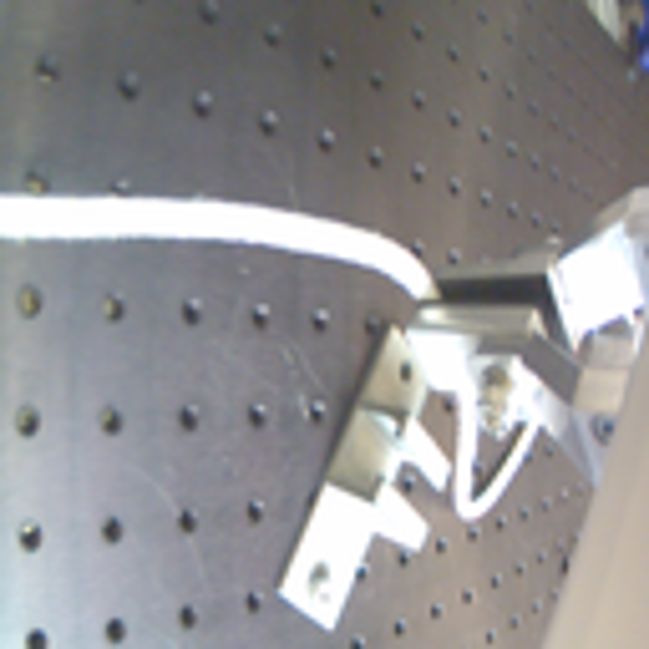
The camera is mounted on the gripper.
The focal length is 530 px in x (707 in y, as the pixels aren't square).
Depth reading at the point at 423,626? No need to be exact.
Close to 22 centimeters.

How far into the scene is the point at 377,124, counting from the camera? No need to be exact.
About 20 centimeters from the camera.

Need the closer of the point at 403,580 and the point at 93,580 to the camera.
It's the point at 93,580.

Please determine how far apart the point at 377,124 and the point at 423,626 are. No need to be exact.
I get 16 centimeters.

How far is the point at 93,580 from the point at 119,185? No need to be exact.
About 8 centimeters apart.

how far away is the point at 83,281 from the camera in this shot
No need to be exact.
I'd estimate 14 centimeters.

